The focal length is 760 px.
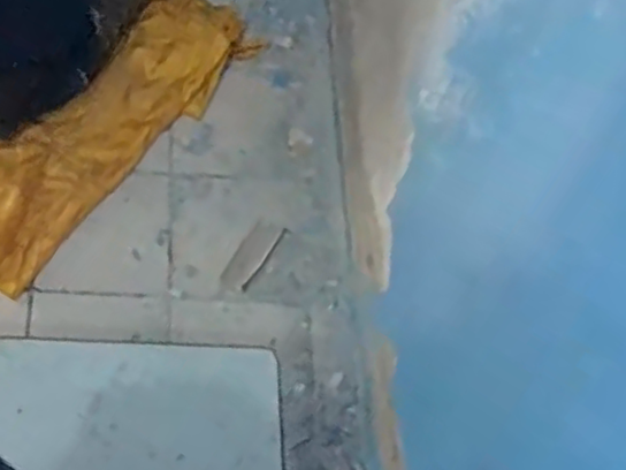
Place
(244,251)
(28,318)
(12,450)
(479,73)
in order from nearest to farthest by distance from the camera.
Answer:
(12,450)
(479,73)
(28,318)
(244,251)

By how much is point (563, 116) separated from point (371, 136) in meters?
0.43

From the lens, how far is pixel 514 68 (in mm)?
762

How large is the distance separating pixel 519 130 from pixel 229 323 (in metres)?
0.51

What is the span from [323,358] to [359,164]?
28.6cm

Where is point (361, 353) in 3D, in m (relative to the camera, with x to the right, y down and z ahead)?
(0.061, 0.164, 1.119)

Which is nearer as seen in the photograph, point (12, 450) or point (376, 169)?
point (12, 450)

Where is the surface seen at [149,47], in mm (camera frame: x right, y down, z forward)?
(-265, -306, 1208)

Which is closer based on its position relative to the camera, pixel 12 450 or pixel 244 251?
pixel 12 450

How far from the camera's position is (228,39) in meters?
1.23

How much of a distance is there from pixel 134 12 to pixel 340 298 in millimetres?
555

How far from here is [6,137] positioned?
110.2 centimetres

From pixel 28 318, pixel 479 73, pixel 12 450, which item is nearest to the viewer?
pixel 12 450

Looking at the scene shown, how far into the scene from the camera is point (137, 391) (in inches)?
26.54

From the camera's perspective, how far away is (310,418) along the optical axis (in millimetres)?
1091

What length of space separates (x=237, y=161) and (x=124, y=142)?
18.2cm

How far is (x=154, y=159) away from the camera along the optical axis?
1.18 metres

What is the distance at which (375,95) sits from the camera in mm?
1105

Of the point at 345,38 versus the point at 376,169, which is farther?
the point at 345,38

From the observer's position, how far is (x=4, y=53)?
3.576 feet

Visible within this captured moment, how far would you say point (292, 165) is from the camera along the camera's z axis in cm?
122.3

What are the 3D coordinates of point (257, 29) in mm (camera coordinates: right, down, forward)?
(-97, -353, 1312)

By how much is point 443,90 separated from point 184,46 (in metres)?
0.50
